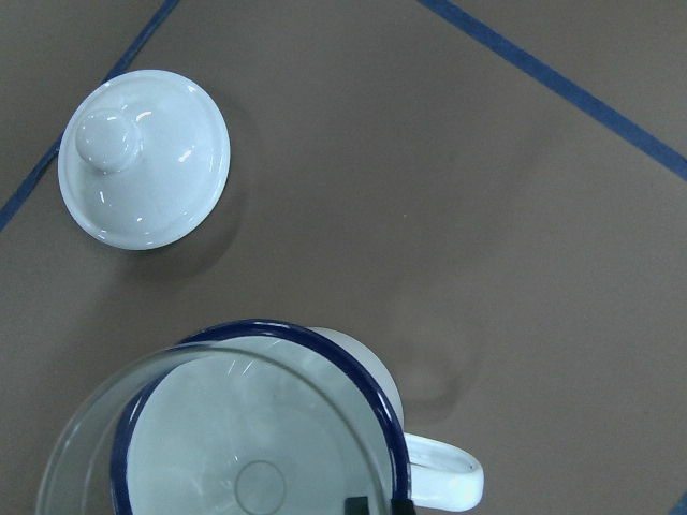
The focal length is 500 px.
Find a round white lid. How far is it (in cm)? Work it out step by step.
Location: (144, 160)
Opposite edges: (79, 224), (208, 95)
Apparent size = sqrt((208 - 79)^2 + (224 - 95)^2) = 182 px
Actual size: about 10.7 cm
Distance = focal length * actual size / apparent size = 500 * 10.7 / 182 = 29.4 cm
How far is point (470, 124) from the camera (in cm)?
27.5
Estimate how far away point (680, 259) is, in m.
0.250
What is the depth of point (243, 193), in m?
0.294
